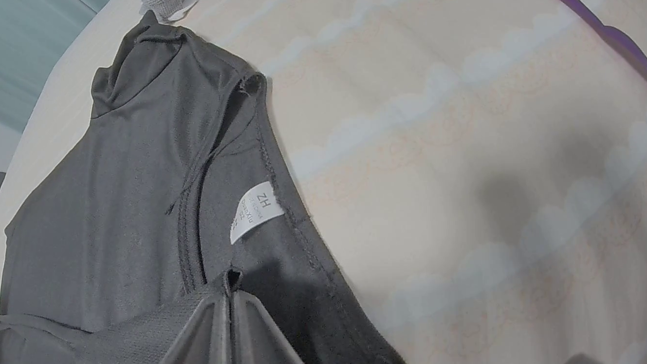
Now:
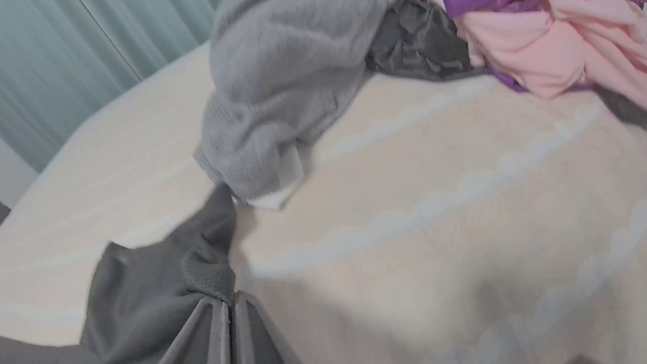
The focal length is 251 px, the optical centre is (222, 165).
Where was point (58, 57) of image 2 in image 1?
[15, 16]
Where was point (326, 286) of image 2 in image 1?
[200, 29]
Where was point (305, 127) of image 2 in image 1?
out of view
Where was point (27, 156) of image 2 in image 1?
[10, 121]
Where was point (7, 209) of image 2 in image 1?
[3, 173]
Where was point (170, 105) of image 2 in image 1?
[126, 11]
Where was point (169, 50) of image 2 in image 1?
out of view
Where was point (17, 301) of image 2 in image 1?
[43, 169]
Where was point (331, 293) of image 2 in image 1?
[201, 29]
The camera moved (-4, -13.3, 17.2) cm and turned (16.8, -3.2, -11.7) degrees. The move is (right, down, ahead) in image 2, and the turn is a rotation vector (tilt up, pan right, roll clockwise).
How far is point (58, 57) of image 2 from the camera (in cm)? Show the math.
Same point in image 1: (15, 16)
Lens distortion: too large to triangulate
Depth ≈ 137.5 cm
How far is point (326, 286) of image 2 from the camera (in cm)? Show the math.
Same point in image 1: (200, 29)
Lens distortion: too large to triangulate
Depth ≈ 11.7 cm
